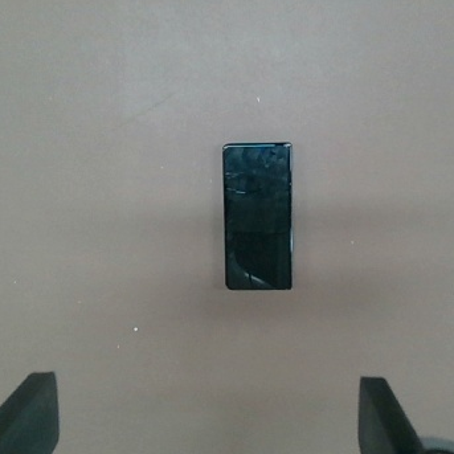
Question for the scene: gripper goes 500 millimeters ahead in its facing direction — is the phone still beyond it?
No
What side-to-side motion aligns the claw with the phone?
The lateral shift required before the jaws line up with the phone is 27 millimeters right.
